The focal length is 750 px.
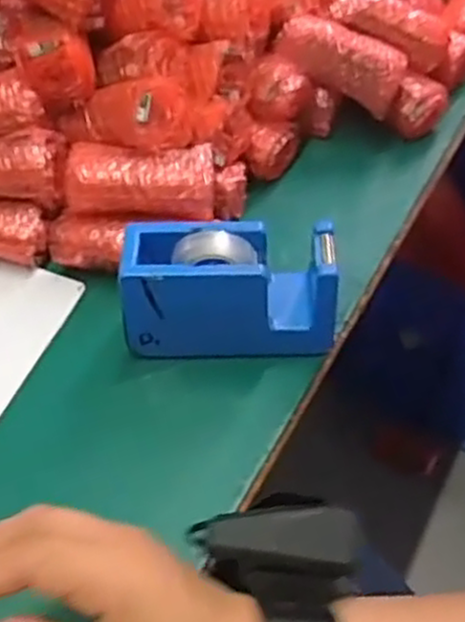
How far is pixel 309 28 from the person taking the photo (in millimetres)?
557

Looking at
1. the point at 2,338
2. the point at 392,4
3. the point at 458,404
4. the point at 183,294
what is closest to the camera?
the point at 183,294

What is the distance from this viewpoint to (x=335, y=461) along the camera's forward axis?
1.228 meters

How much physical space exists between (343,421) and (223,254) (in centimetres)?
81.7

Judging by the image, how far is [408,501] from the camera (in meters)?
1.228

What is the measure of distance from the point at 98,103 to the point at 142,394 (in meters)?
0.203

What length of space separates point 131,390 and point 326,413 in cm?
76.4

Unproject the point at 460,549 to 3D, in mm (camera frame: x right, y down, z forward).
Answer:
(381, 395, 1300)

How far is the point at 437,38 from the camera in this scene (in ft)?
1.917

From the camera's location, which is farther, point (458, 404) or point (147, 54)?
point (458, 404)

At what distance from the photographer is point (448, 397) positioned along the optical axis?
3.784ft

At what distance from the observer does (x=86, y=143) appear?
51.1 centimetres

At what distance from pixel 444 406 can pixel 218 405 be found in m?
0.744

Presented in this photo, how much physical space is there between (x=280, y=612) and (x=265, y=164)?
0.334 m

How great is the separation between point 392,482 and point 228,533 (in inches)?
36.49

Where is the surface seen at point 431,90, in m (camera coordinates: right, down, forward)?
(0.158, -0.175, 0.589)

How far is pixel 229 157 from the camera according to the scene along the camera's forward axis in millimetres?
541

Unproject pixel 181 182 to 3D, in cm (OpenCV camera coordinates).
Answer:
(-3.4, -8.5, 49.3)

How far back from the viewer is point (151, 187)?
0.492 meters

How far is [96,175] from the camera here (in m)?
0.494

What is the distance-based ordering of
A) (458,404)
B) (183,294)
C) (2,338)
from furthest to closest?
(458,404)
(2,338)
(183,294)

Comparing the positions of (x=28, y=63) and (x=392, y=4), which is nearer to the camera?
(x=28, y=63)

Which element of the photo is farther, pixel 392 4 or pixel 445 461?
pixel 445 461
